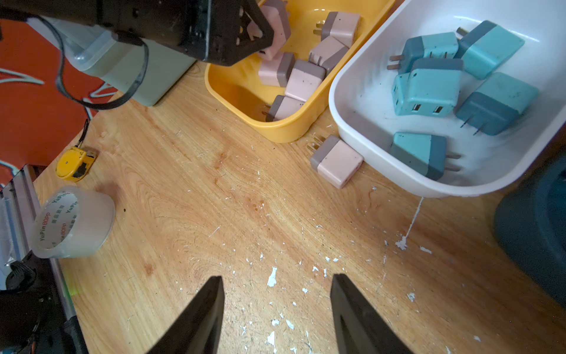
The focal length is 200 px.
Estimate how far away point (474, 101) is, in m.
0.199
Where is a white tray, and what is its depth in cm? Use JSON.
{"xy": [361, 101], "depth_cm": 25.8}
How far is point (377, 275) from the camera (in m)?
0.199
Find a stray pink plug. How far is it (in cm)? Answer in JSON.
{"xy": [337, 161], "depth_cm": 22.1}
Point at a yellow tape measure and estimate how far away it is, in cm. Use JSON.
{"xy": [75, 162], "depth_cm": 35.6}
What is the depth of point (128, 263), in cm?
28.2
